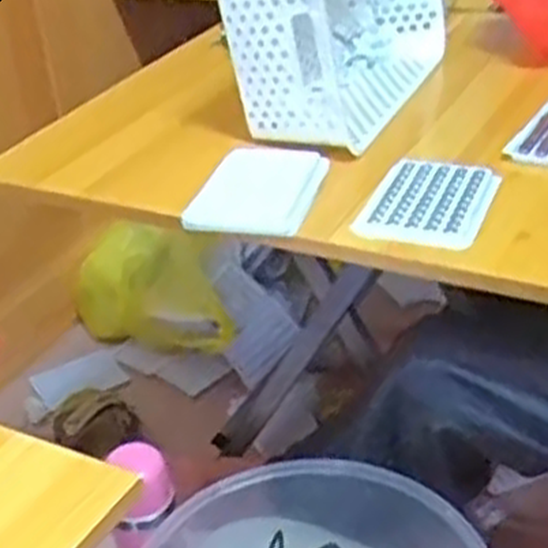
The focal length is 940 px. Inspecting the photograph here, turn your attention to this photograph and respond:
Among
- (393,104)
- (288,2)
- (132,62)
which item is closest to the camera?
(288,2)

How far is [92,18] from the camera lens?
4.850 ft

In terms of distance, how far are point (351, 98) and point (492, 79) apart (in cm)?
16.8

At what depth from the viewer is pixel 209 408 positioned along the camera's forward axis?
143.0cm

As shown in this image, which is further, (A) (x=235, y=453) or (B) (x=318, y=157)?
(A) (x=235, y=453)

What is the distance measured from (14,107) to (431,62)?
2.250ft

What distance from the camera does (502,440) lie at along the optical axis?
2.526 ft

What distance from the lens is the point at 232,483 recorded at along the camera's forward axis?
0.686 metres

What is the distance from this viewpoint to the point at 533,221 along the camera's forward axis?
735mm

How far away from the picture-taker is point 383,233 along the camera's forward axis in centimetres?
73.8

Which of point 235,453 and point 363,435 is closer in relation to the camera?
point 363,435

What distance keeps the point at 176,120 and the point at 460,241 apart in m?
0.392

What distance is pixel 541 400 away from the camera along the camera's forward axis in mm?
747

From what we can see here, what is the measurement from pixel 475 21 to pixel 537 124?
0.397 meters

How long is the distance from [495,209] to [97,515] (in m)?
0.402

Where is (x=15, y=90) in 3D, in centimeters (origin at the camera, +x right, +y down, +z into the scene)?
(-38.5, -27.2, 142.6)

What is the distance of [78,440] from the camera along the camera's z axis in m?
1.266

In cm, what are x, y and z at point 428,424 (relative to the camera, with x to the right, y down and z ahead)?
(13.2, 12.9, 80.1)

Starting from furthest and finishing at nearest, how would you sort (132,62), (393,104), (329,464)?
(132,62) → (393,104) → (329,464)

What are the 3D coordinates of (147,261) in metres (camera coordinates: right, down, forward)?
(-0.194, -0.019, 1.456)

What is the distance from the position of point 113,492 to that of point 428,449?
0.362m

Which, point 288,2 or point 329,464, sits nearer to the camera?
point 329,464

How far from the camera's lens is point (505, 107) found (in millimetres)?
1009
